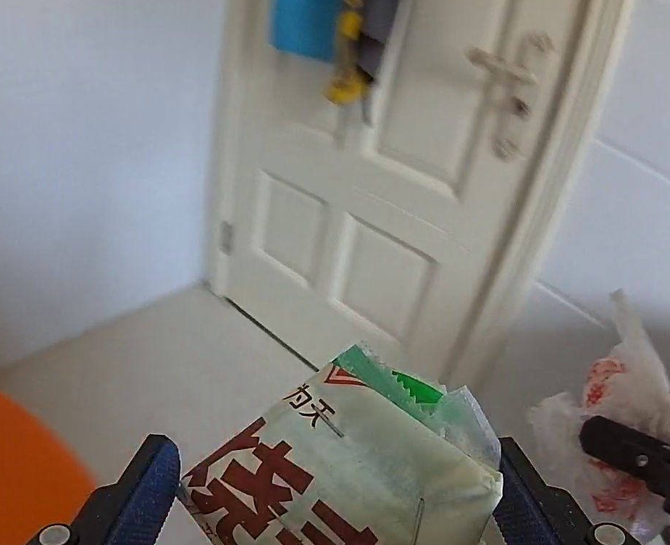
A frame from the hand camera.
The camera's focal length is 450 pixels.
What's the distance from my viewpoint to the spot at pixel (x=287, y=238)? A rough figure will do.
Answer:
Approximately 1.19 m
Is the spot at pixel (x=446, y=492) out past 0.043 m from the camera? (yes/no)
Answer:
Yes
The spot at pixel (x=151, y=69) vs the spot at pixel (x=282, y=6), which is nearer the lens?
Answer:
The spot at pixel (x=282, y=6)
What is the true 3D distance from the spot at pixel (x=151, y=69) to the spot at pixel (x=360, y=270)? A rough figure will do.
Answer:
Approximately 0.79 m
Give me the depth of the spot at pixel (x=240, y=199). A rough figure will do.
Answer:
Approximately 1.28 m
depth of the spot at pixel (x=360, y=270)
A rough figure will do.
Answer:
Approximately 1.05 m
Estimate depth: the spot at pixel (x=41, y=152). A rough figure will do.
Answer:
Approximately 0.96 m
